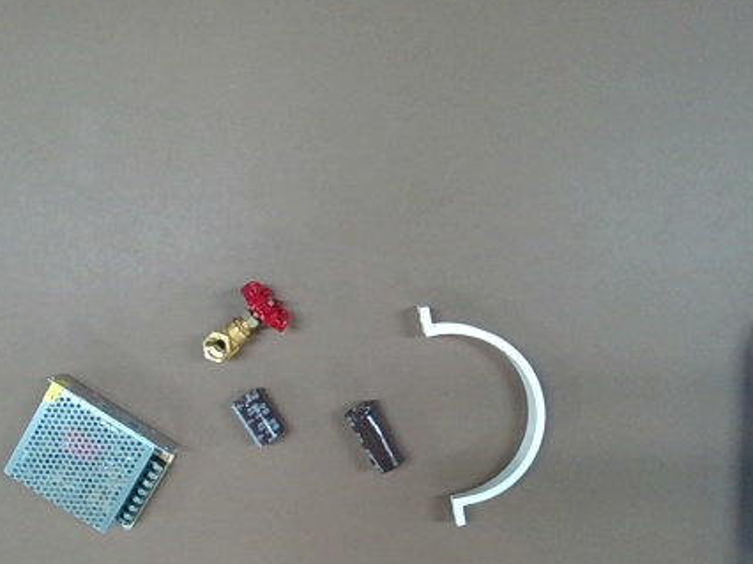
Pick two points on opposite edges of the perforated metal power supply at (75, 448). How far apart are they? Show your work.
Physical span: about 12.6 cm
Edges: (31, 421), (150, 493)
Span in pixels = sqrt((150 - 31)^2 + (493 - 421)^2) = 139 px
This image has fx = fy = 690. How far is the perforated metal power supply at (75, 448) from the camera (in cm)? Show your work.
Distance = focal length * physical span / span in pixels = 690 * 12.6 / 139 = 62.5 cm
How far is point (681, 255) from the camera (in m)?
0.587
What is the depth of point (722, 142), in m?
0.572
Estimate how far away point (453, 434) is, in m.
0.624
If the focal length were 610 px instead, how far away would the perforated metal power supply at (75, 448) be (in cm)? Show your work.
Distance = focal length * physical span / span in pixels = 610 * 12.6 / 139 = 55.3 cm
